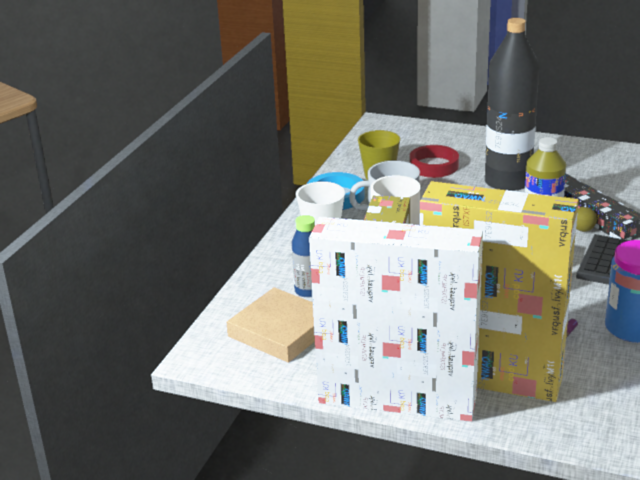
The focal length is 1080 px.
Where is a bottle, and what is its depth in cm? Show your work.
Position in the image: (546, 170)
Edge pixels: (527, 164), (565, 168)
Size in the image = √((565 - 527)² + (168 - 164)²) = 38 px
Real size ≈ 6.4 cm
Distance = focal length × real size / size in the image = 1080 × 6.4 / 38 = 181.9 cm
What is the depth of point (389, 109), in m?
3.920
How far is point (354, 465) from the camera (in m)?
2.314
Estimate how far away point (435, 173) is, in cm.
204.6
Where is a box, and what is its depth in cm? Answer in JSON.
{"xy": [275, 324], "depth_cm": 160.3}
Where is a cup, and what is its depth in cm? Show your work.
Position in the image: (378, 148)
Edge pixels: (361, 156), (398, 149)
Size in the image = √((398 - 361)² + (156 - 149)²) = 38 px
Real size ≈ 6.9 cm
Distance = focal length × real size / size in the image = 1080 × 6.9 / 38 = 196.1 cm
